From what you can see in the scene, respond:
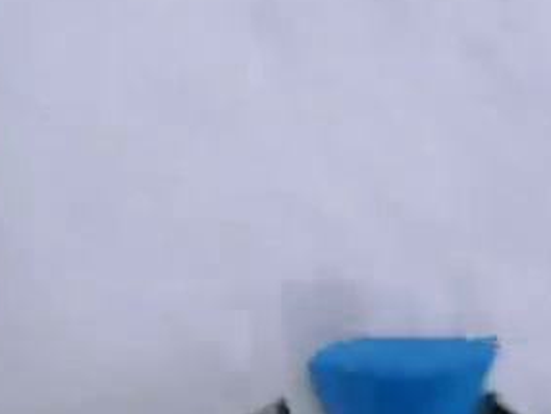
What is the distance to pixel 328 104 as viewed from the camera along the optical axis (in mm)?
123

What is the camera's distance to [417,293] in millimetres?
124

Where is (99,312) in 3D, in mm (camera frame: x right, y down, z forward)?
(-27, 16, 134)

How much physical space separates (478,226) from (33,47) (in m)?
0.07

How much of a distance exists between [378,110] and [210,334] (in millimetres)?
41

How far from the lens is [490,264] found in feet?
0.40

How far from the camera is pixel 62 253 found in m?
0.13

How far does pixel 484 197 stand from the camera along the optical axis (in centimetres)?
12.0

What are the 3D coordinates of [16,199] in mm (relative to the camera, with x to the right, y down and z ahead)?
(-39, -1, 134)

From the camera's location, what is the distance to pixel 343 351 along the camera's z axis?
0.406 ft

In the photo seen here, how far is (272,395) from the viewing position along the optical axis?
0.427 ft

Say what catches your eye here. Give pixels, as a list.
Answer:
- light blue triangle (399, 405)

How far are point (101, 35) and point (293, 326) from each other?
5.0 cm

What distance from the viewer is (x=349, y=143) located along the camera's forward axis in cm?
12.3
